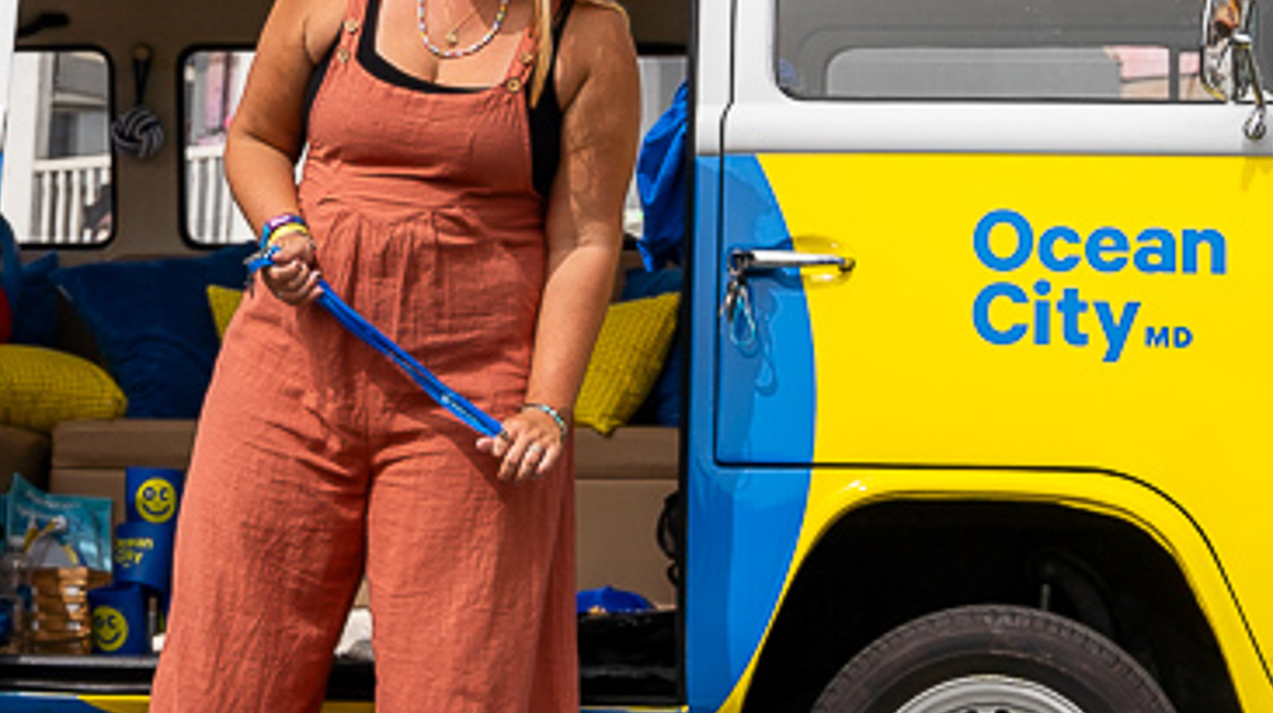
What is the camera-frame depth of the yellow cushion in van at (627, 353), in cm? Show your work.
Opposite edges: (652, 293), (602, 435)
Actual size parallel to the image plane ≈ 29.7 cm
Size in pixels = √((652 - 602)² + (435 - 293)²) = 151 px
Focal length ≈ 2990 px
Distance = focal length × actual size / size in pixels = 2990 × 29.7 / 151 = 588.1 cm
